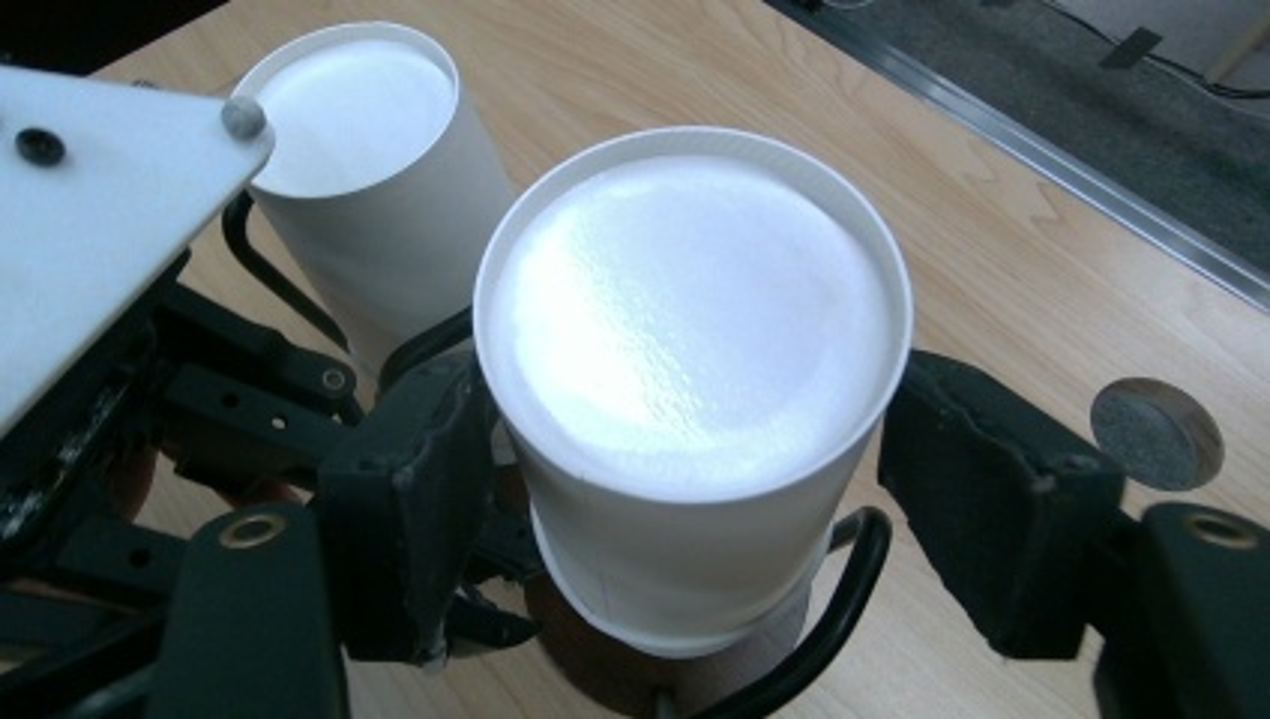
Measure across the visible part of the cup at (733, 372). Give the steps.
True span ≈ 5.2 cm
Edge pixels: (516, 443), (910, 316)
Span in pixels = √((910 − 516)² + (443 − 316)²) = 414 px
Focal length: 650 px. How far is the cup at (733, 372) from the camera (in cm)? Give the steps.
Depth = focal length × true span / span in pixels = 650 × 5.2 / 414 = 8.2 cm
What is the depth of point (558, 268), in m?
0.090
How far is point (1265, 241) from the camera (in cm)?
111.2
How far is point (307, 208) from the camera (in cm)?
14.8
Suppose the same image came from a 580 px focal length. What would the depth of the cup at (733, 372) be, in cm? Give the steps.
Depth = focal length × true span / span in pixels = 580 × 5.2 / 414 = 7.3 cm
